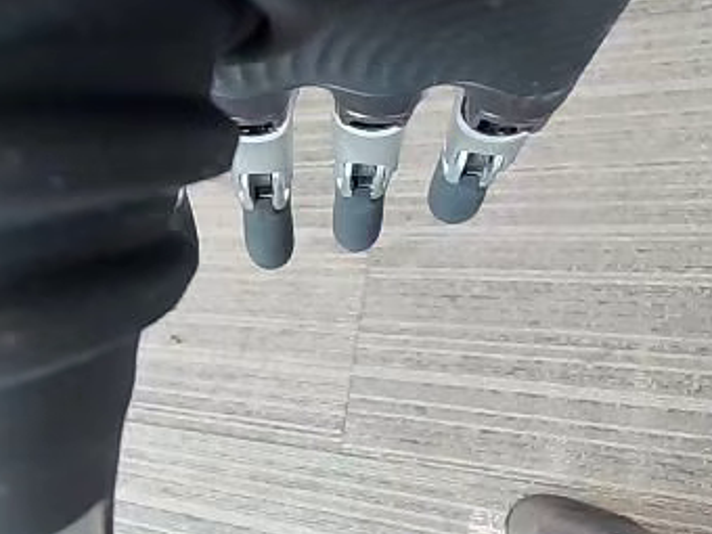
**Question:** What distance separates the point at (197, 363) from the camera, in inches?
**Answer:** 28.0 inches

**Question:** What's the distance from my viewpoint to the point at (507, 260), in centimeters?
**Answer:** 62.5 centimeters

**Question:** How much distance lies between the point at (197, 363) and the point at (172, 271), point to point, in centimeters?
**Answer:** 67.6 centimeters

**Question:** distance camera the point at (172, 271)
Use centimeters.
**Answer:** 6.4 centimeters

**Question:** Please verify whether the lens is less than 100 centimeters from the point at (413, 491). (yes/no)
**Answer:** Yes

